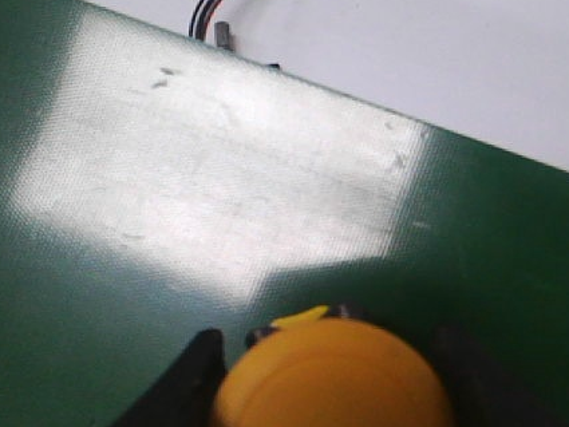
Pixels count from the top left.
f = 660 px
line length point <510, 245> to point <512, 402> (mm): 92
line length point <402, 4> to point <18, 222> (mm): 164
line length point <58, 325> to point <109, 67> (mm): 70
